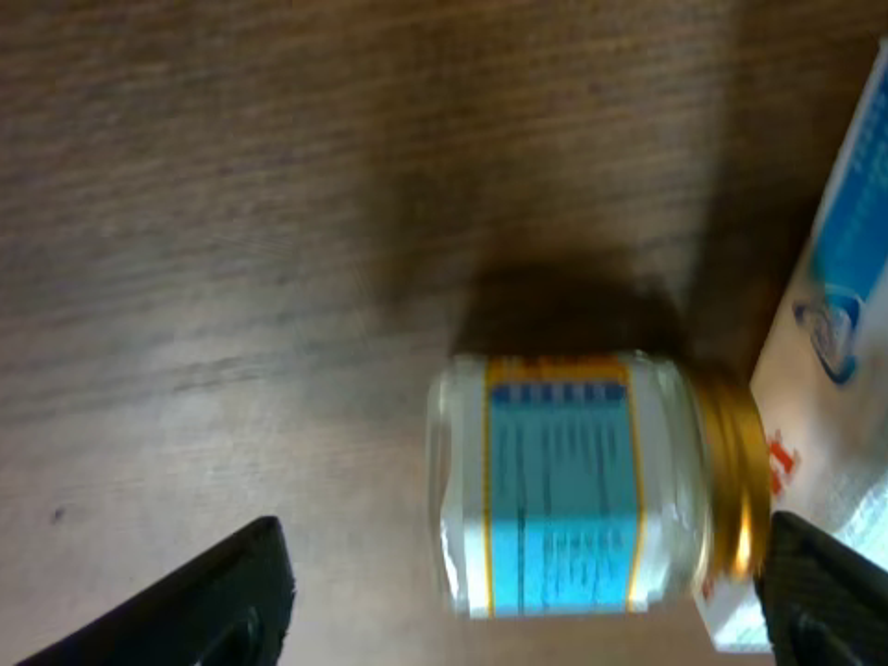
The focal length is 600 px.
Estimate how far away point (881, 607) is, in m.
0.07
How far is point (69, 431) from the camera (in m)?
0.12
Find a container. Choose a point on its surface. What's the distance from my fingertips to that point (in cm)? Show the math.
Where the fingertips would meet: pixel (526, 547), depth: about 9.5 cm
Container: pixel (600, 496), depth: about 8.5 cm
Forward = object depth - fingertip depth = 8.5 - 9.5 = -1.0 cm
Right of the fingertips: about 1.0 cm
Down from the fingertips: about -1.1 cm
Distance = sqrt(forward^2 + right^2 + down^2) = sqrt((-1.0)^2 + 1.0^2 + (-1.1)^2) = 1.8 cm
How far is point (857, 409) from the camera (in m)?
0.09
